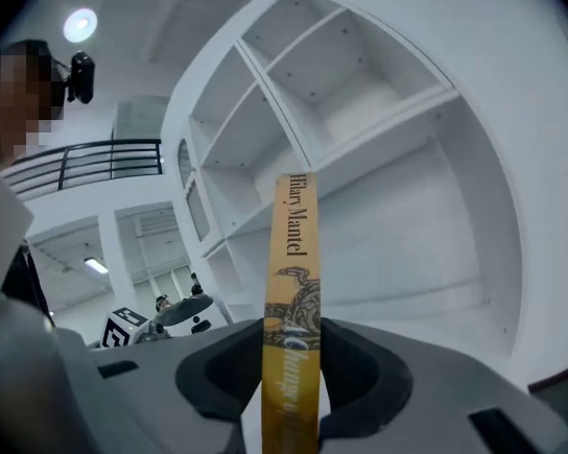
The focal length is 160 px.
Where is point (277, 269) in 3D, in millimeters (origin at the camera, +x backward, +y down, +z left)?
(-102, 28, 5)

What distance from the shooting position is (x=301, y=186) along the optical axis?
0.124m

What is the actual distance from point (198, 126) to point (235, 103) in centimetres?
21.1

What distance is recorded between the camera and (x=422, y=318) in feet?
1.137

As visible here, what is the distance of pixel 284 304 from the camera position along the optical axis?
93 millimetres

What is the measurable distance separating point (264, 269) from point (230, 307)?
0.305 metres

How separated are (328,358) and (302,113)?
478mm

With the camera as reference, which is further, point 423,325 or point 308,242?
point 423,325

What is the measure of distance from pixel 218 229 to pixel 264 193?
0.283 meters

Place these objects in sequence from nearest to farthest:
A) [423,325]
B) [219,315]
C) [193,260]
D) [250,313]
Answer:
1. [423,325]
2. [250,313]
3. [219,315]
4. [193,260]

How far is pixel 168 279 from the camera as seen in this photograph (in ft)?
16.290

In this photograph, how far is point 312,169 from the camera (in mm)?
299

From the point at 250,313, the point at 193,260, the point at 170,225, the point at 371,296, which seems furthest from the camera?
the point at 170,225

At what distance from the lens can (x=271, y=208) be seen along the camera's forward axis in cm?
43.1

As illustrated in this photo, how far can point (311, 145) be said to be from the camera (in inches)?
12.06

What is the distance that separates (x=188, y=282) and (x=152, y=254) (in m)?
2.074

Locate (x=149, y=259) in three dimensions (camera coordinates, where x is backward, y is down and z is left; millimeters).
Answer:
(-3785, 863, 3915)

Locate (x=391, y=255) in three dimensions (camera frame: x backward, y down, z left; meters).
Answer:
(-0.431, 0.085, -0.337)

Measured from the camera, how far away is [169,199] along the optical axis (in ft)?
6.499

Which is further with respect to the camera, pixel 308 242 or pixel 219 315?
pixel 219 315

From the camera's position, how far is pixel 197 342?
59mm

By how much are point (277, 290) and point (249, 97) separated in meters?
0.520

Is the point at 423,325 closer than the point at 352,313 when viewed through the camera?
Yes
